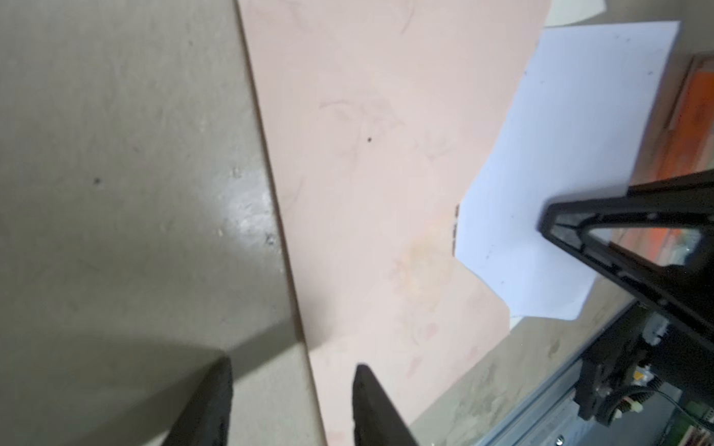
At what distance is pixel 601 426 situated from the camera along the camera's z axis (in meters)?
0.405

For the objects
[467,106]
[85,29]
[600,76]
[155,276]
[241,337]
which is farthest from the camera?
[600,76]

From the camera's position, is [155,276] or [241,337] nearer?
[155,276]

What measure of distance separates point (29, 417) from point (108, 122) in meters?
0.062

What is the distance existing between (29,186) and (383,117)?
3.26 inches

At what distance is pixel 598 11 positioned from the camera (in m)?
0.147

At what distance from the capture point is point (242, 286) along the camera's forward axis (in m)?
0.088

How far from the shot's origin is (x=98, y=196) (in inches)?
2.34

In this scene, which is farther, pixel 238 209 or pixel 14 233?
pixel 238 209

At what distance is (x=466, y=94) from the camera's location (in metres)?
0.115

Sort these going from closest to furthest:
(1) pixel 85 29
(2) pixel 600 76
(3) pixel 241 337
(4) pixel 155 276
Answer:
(1) pixel 85 29 → (4) pixel 155 276 → (3) pixel 241 337 → (2) pixel 600 76

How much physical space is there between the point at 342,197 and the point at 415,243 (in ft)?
0.125

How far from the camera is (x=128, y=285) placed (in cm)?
6.9

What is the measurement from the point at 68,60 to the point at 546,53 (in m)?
0.147

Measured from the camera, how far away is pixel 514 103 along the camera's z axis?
0.132m

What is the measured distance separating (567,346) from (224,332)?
0.253 meters

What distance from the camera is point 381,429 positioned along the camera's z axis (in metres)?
0.078

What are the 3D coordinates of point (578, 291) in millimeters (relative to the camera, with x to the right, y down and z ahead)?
(127, 36, 238)

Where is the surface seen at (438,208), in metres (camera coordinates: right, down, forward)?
(0.027, -0.005, 0.127)

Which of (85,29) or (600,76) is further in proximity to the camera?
(600,76)

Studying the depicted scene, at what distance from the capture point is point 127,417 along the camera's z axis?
0.264 ft

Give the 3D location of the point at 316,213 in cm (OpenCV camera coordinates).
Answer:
(-1.2, -0.3, 9.5)

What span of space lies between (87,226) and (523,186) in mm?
154
